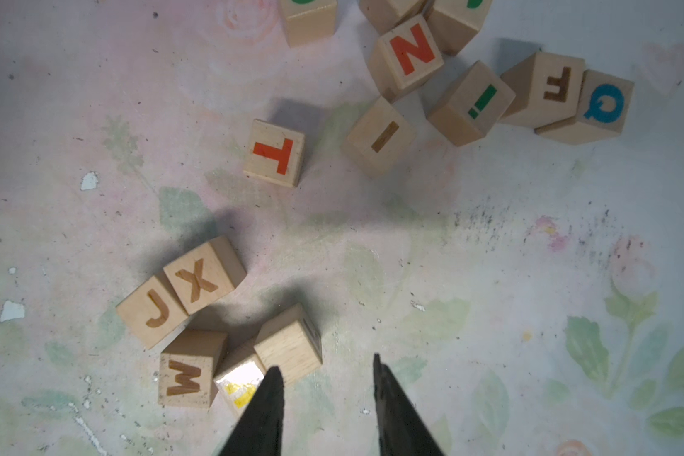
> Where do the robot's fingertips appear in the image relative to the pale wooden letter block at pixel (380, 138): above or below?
below
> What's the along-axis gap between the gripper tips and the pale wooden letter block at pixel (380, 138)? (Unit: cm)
around 9.6 cm
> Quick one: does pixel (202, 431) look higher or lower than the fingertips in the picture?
lower
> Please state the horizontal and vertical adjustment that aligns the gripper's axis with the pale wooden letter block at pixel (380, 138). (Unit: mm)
29 mm to the right, 53 mm up
